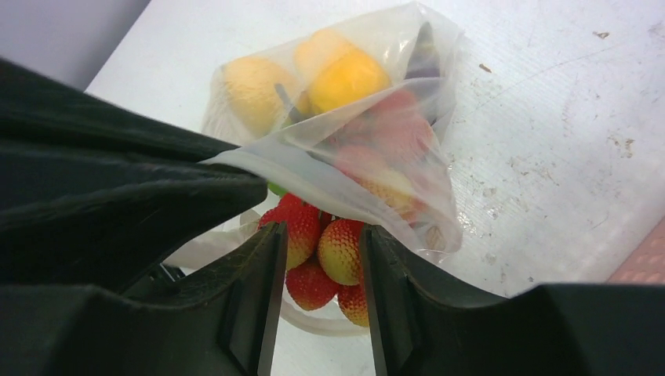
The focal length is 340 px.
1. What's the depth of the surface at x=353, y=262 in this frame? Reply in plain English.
I'd say 16.2 cm.
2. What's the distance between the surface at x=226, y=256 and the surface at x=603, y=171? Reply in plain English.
My estimate is 30.0 cm.
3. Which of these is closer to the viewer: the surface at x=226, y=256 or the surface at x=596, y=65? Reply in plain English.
Should be the surface at x=226, y=256.
